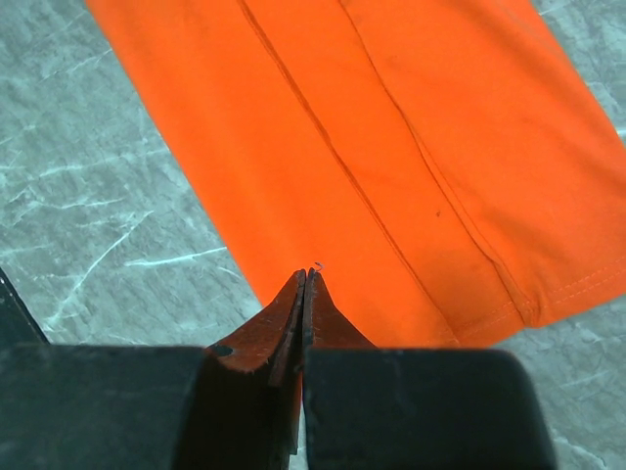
- Guess how far pixel (x=544, y=164) is from the lens. Reply in plain English.
- Approximately 0.22 m.
- Give me the range from the camera to pixel (x=265, y=38). Reply in plain English.
- Approximately 0.24 m.
- which is nearer, pixel (x=443, y=23) or pixel (x=163, y=258)
Reply in plain English.
- The nearer one is pixel (x=443, y=23).
- Quick one: depth of pixel (x=583, y=433)? Reply in plain English.
- I'd estimate 0.24 m.
- What is the distance between the camera and pixel (x=29, y=255)? Reply in plain English.
- 0.31 m, roughly.
- quick q: pixel (x=486, y=123) under 0.095 m from the cam?
- No.
